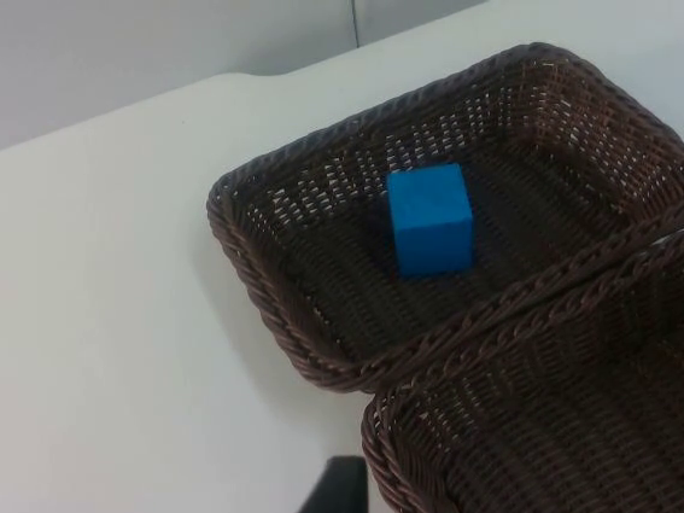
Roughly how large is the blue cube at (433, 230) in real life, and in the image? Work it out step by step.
Physical span: about 7.1 cm
Edges: (425, 168), (440, 274)
Apparent span = sqrt((440 - 425)^2 + (274 - 168)^2) = 107 px
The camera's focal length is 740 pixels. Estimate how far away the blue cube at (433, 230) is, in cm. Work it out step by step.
Distance = focal length * physical span / apparent span = 740 * 7.1 / 107 = 49.1 cm
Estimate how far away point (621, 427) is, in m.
0.436
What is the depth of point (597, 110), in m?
0.526
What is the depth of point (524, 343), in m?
0.425
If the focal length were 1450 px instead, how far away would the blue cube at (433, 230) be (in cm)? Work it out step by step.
Distance = focal length * physical span / apparent span = 1450 * 7.1 / 107 = 96.2 cm
